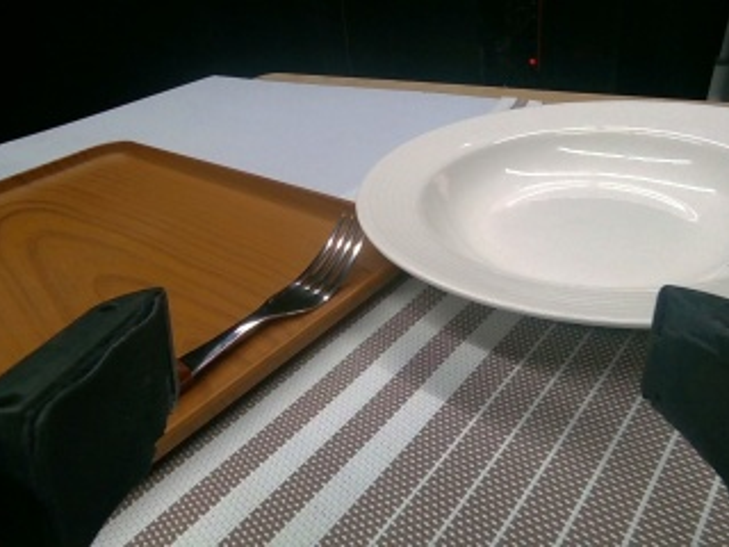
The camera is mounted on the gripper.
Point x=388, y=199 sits 236 mm from the camera.
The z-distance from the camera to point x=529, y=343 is 189 mm.
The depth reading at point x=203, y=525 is 145 mm.
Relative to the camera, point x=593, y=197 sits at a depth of 261 mm.
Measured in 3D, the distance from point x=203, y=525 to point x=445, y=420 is 81 mm.
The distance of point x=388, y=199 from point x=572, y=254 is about 88 mm.
